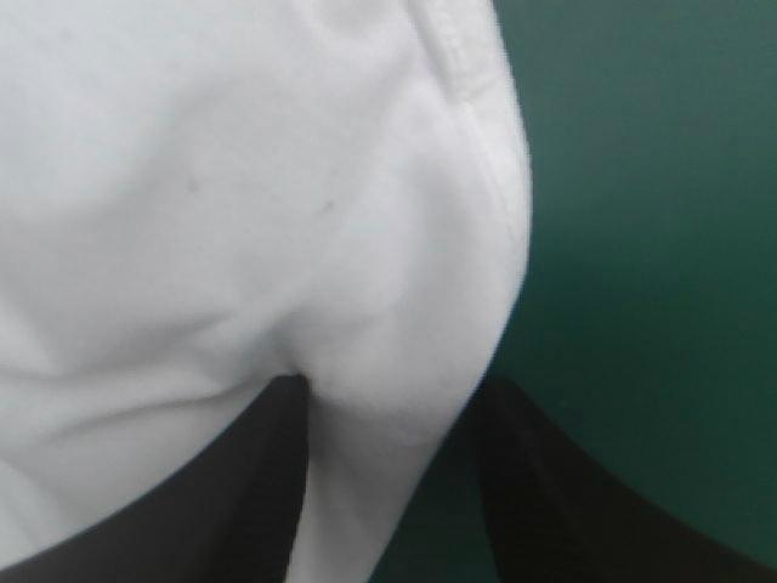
The approach depth from the fingertips to the T-shirt at (243,182) is about 0.6 cm.
From the hand camera's perspective, the T-shirt at (243,182) is offset from the gripper centerline by 4.8 cm up.
Laterally, the T-shirt at (243,182) lies away from the gripper tips by 2.8 cm left.
